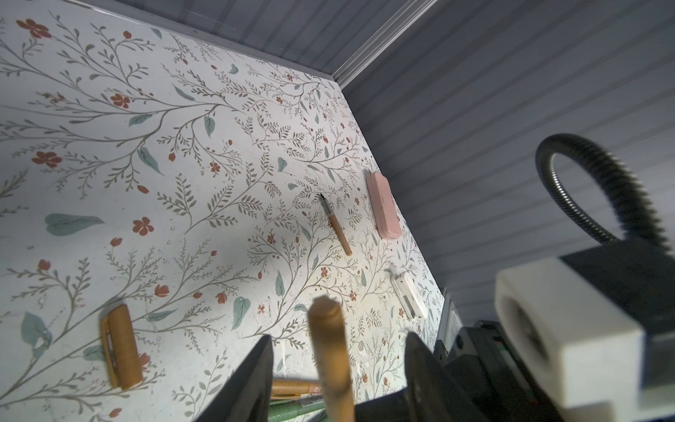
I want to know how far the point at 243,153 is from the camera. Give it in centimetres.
34.6 cm.
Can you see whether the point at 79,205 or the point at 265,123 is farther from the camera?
The point at 265,123.
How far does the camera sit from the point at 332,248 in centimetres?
41.9 cm.
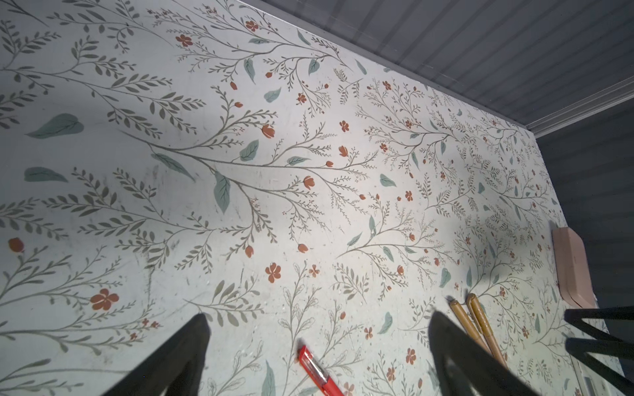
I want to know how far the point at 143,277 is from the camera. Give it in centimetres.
17.5 cm.
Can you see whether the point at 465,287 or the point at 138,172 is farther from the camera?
The point at 465,287.
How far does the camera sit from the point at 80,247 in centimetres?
16.4 cm.
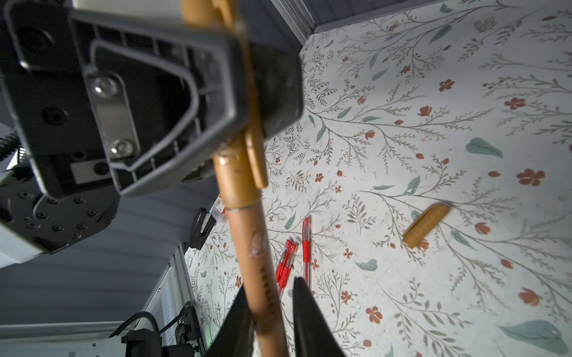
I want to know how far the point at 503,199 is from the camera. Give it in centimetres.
19.6 cm.
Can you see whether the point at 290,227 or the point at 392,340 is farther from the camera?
The point at 290,227.
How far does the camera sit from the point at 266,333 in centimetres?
6.4 cm.
